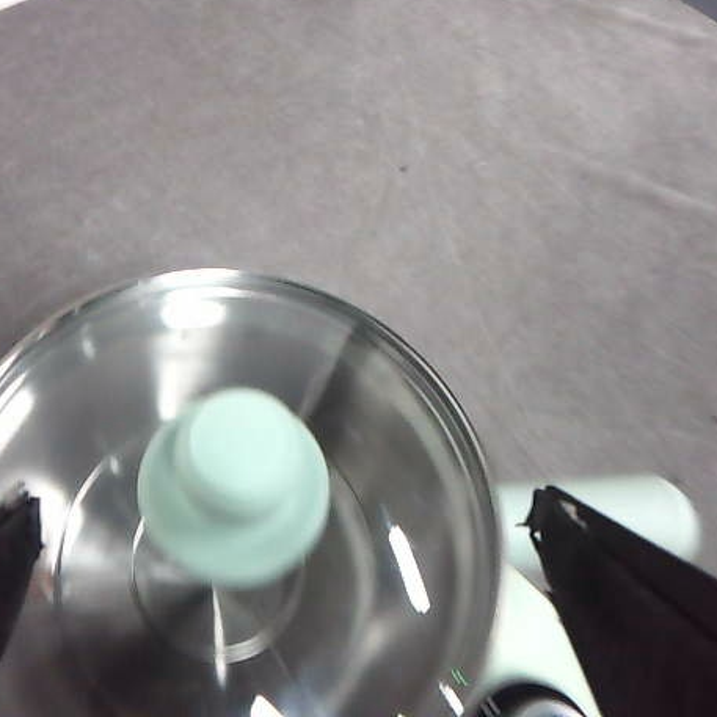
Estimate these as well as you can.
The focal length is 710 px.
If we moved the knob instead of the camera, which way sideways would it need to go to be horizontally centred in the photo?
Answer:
right
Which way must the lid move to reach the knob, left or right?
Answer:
left
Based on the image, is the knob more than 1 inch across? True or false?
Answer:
True
